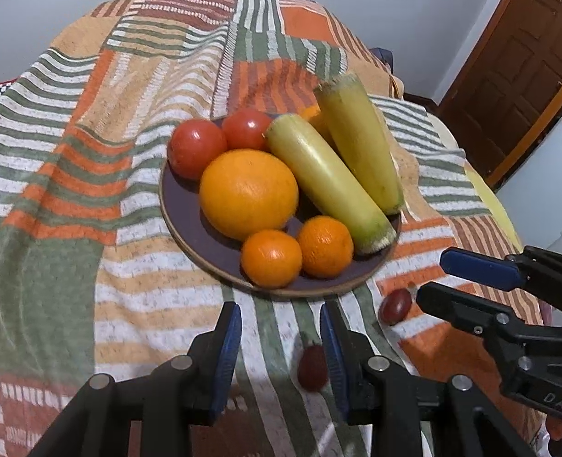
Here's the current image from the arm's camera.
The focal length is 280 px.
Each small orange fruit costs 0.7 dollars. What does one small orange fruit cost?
0.7 dollars
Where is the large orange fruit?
It is in the dark round dish, next to the yellow-green cylindrical pieces.
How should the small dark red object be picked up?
Close the gripper gently around its sides so it doesn't roll away or get squashed.
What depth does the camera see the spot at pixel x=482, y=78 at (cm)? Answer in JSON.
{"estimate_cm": 139.7}
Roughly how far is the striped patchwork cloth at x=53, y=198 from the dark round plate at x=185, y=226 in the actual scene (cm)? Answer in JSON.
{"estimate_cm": 11.5}
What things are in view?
Fruit-like objects, a dark round dish, striped cloth, black gripper parts
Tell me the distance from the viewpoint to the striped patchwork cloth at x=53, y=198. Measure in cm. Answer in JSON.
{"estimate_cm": 16.2}
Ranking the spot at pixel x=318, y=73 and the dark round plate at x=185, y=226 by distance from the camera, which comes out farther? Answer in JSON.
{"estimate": "spot at pixel x=318, y=73"}
